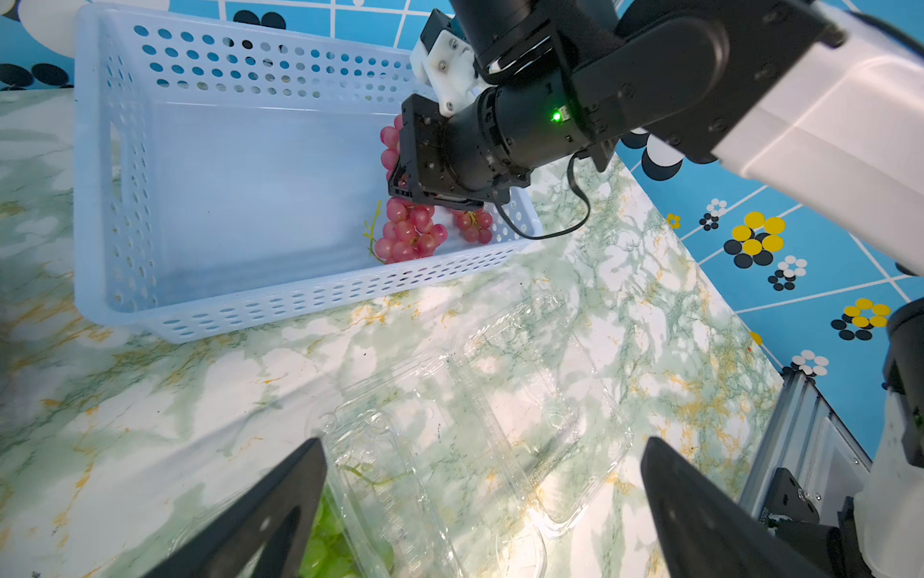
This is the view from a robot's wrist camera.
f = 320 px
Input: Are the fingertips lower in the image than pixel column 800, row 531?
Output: No.
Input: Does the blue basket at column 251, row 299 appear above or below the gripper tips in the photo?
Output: Above.
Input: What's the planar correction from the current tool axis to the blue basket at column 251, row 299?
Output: Left: 15.6 cm; down: 2.9 cm.
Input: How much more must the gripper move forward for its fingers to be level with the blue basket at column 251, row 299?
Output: Roughly 12.8 cm.
